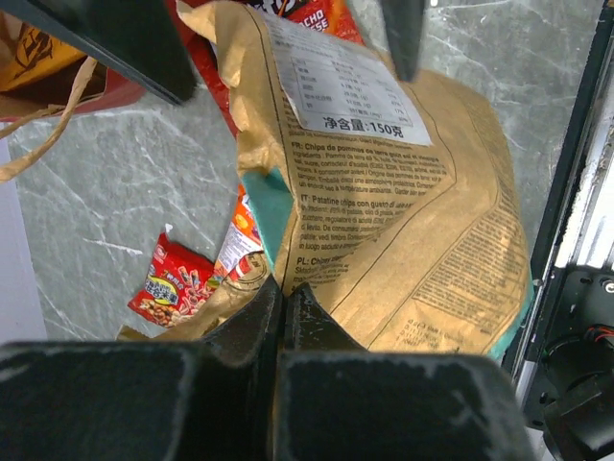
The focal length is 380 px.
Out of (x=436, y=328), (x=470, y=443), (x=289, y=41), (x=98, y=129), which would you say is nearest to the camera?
(x=470, y=443)

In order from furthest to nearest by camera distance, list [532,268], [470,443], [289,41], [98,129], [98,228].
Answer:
[98,228]
[98,129]
[532,268]
[289,41]
[470,443]

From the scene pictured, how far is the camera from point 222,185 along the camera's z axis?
0.46 m

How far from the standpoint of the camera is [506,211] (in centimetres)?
18.2

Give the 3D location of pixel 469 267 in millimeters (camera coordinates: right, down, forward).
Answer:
(81, 17, 186)

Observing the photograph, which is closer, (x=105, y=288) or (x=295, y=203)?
(x=295, y=203)

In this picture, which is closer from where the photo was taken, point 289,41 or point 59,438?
point 59,438

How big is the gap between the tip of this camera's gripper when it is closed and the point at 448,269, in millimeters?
75

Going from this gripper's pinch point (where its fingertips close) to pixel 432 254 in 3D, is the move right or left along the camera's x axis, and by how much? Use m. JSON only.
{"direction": "right", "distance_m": 0.055}

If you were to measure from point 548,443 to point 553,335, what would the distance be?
12.2cm

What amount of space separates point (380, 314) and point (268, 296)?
2.91 inches

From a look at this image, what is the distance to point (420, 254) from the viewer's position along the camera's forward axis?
6.42 inches

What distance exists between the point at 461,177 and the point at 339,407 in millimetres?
141

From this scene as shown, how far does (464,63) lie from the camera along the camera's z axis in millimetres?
346

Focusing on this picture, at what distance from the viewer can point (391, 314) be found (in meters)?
0.17

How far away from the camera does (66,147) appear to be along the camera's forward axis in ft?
1.69

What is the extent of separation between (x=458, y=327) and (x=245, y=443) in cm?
16.5

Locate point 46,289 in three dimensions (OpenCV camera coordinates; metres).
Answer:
(-0.430, 0.094, 0.616)

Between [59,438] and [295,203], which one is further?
[295,203]

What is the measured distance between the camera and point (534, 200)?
0.36 metres

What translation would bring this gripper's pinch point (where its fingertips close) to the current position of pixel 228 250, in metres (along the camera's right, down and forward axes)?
(-0.090, 0.001, 0.285)

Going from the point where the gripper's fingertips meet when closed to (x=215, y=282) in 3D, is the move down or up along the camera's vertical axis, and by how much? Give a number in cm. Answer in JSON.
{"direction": "down", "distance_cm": 4.4}

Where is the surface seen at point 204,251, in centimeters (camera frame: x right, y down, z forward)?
(-13.4, 2.4, 49.8)

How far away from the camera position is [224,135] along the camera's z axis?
439 millimetres

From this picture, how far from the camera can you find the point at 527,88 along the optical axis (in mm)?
338

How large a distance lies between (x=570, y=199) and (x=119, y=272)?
574mm

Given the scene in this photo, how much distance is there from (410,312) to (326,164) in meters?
0.10
